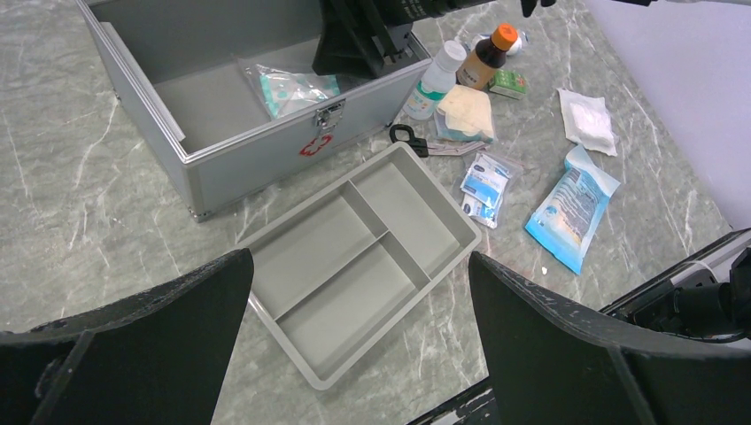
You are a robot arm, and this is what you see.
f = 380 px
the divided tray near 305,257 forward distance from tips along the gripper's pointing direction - 0.13 m
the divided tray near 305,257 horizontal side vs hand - Left
